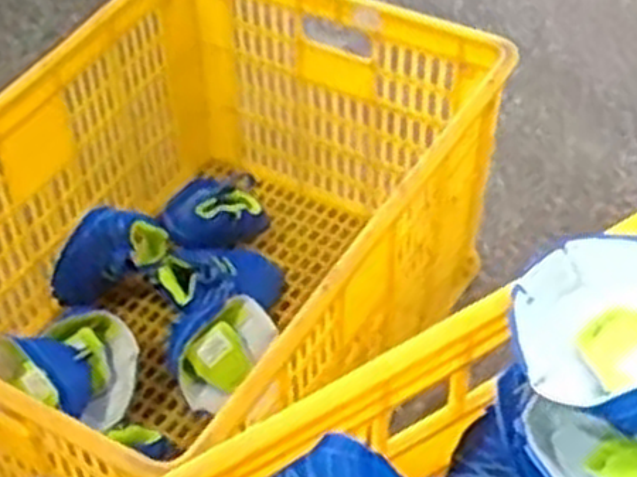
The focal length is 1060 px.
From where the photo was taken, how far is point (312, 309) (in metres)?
0.824

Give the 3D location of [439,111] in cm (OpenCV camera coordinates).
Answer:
(13.2, -13.9, 120.4)

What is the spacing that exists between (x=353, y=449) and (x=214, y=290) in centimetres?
60.5

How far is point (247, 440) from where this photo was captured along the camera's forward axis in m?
0.619

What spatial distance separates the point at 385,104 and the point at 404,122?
0.115 feet

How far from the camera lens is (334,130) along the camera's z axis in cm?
129.8

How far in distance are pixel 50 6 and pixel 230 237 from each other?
2.028 ft

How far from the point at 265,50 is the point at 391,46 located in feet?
0.553

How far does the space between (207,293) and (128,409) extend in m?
0.163

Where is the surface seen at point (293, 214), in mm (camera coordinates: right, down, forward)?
(-32, -29, 1354)

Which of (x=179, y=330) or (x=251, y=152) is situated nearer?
(x=179, y=330)

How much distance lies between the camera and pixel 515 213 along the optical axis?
4.407 feet

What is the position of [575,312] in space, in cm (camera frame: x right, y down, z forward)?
(16.4, 4.8, 68.7)

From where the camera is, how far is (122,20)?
1152 millimetres

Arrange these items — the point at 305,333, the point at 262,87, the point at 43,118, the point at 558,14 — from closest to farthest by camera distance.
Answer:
1. the point at 305,333
2. the point at 43,118
3. the point at 262,87
4. the point at 558,14

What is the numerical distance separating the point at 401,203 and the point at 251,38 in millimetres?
410

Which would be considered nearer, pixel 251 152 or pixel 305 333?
pixel 305 333

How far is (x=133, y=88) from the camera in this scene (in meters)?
1.227

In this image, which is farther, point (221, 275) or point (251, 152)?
point (251, 152)

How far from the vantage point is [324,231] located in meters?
1.351

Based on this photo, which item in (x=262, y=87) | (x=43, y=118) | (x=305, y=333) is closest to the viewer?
(x=305, y=333)

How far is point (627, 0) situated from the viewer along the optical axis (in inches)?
65.04

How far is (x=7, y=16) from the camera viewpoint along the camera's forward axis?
1663mm
